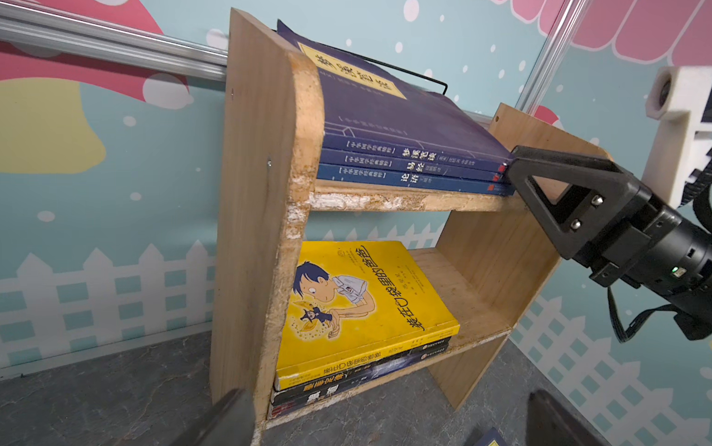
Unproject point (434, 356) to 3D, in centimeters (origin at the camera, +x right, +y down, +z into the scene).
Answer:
(9.5, 14.9, 35.8)

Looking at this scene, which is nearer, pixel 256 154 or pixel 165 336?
pixel 256 154

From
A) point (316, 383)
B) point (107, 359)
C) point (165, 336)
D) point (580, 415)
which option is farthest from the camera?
point (580, 415)

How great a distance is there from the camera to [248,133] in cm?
23.8

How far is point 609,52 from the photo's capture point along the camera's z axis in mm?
602

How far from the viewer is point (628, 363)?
584mm

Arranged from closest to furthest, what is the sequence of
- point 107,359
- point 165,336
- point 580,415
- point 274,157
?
1. point 274,157
2. point 107,359
3. point 165,336
4. point 580,415

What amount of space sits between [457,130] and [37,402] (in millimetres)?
600

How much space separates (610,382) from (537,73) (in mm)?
677

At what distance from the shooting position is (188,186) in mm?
484

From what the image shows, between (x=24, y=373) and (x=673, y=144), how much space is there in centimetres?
77.6

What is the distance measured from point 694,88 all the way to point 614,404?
28.22 inches

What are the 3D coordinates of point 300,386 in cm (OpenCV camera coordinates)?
(-4.5, 12.7, 26.0)

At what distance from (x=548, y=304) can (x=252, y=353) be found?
2.426 feet

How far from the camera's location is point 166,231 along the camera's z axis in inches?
19.76

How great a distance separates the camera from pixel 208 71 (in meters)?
0.388

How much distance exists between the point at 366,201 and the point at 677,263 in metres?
0.228

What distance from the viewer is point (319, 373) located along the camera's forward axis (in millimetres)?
264

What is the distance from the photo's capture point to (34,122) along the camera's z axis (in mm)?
375

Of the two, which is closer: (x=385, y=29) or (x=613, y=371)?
(x=385, y=29)

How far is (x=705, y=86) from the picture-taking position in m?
0.171

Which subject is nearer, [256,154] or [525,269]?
[256,154]

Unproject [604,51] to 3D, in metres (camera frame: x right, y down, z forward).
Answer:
(0.525, -0.339, 0.610)
